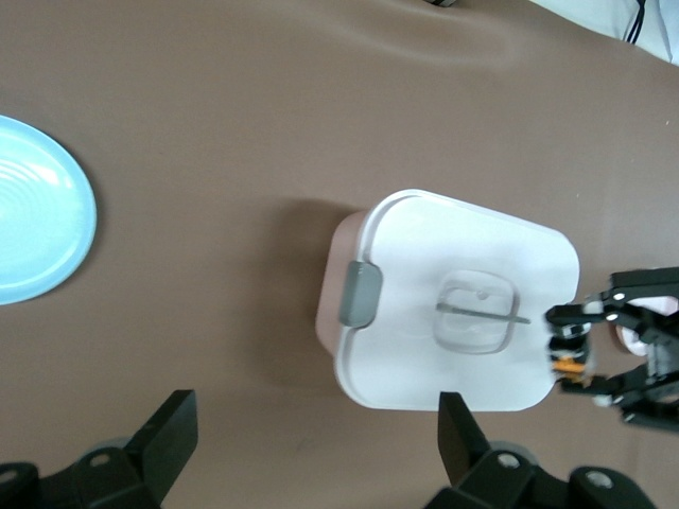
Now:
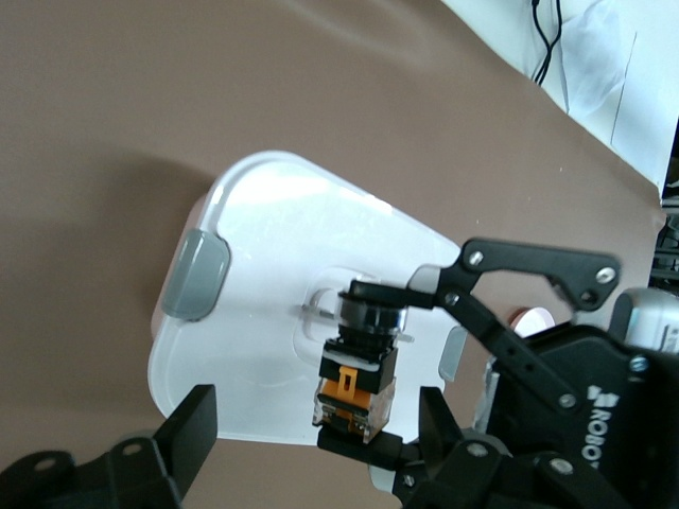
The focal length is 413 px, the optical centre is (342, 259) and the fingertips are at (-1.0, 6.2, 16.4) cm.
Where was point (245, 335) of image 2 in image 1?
[398, 332]
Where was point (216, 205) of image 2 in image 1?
[367, 241]
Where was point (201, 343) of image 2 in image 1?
[369, 342]
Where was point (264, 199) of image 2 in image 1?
[401, 230]
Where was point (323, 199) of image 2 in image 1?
[447, 221]
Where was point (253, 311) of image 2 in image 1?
[401, 313]
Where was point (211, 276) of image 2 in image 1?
[371, 294]
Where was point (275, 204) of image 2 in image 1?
[409, 231]
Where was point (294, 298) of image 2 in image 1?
[429, 299]
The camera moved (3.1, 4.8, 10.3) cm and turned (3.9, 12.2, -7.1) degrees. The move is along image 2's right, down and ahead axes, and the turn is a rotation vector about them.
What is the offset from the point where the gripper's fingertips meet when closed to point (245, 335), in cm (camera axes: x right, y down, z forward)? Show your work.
In image 1: (398, 332)
Lens distortion: small
Corrected for the turn = (398, 332) rotated by (-3.9, -12.2, 7.1) degrees = (299, 362)
Parallax in x = 299 − 245 = 54 px
Pixels from centre = 299 − 342 = -43 px
Depth = (focal length × move right − pixels from centre × move ahead) ÷ parallax = (413 × 3.1 − (-43) × 10.3) ÷ 54 = (1280.3 − (-442.9)) ÷ 54 = 1723.2 ÷ 54 = 31.9 cm
Right of the camera = (x − centre x) × depth ÷ focal length = (245 − 342) × 31.9 ÷ 413 = -7.5 cm
Down from the camera = (y − centre y) × depth ÷ focal length = (335 − 259) × 31.9 ÷ 413 = 5.9 cm
From the fingertips = (right, down, depth) − fingertips = (-7.5, 5.9, 31.9) − (-1.0, 6.2, 16.4) = (-6.5, -0.3, 15.5) cm
Between the fingers? no
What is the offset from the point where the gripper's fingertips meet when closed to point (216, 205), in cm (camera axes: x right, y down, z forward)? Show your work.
In image 1: (367, 241)
Lens distortion: small
Corrected for the turn = (367, 241) rotated by (-3.9, -12.2, 7.1) degrees = (279, 267)
Parallax in x = 279 − 216 = 63 px
Pixels from centre = 279 − 342 = -63 px
Depth = (focal length × move right − pixels from centre × move ahead) ÷ parallax = (413 × 3.1 − (-63) × 10.3) ÷ 63 = (1280.3 − (-648.9)) ÷ 63 = 1929.2 ÷ 63 = 30.6 cm
Right of the camera = (x − centre x) × depth ÷ focal length = (216 − 342) × 30.6 ÷ 413 = -9.3 cm
Down from the camera = (y − centre y) × depth ÷ focal length = (205 − 259) × 30.6 ÷ 413 = -4.0 cm
From the fingertips = (right, down, depth) − fingertips = (-9.3, -4.0, 30.6) − (-1.0, 6.2, 16.4) = (-8.3, -10.2, 14.2) cm
Between the fingers? no
